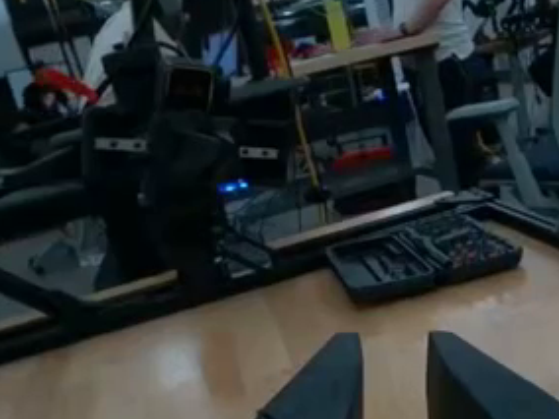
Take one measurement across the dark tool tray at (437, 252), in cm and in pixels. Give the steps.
Real size ≈ 16.7 cm
Edge pixels: (340, 278), (492, 236)
Size in the image = √((492 − 340)² + (278 − 236)²) = 158 px
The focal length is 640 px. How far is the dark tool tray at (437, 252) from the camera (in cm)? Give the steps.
Depth = focal length × real size / size in the image = 640 × 16.7 / 158 = 67.6 cm
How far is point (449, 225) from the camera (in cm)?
74.4
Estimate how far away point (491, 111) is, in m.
2.045
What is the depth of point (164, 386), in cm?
56.2
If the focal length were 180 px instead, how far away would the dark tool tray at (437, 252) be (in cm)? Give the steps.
Depth = focal length × real size / size in the image = 180 × 16.7 / 158 = 19.0 cm
